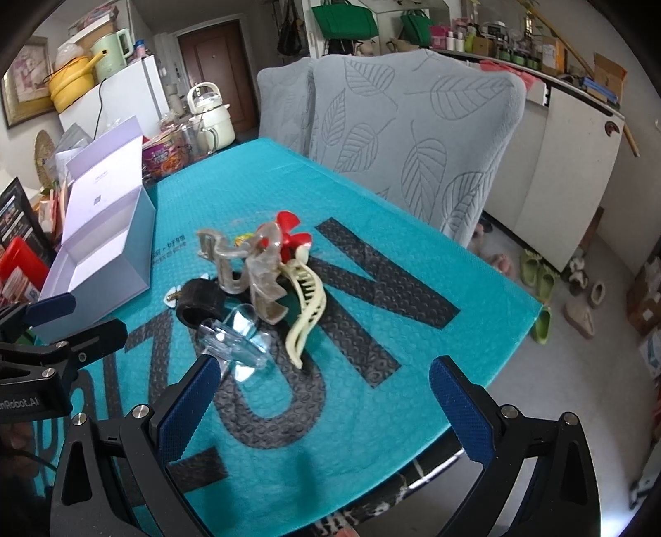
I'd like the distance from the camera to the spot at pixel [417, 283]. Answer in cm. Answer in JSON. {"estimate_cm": 19.8}
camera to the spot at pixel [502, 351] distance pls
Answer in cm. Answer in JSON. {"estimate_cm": 14.2}
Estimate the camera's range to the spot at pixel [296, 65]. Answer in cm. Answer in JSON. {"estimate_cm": 64.7}
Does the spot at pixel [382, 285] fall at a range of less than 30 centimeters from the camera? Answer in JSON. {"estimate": true}
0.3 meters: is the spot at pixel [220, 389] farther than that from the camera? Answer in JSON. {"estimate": false}
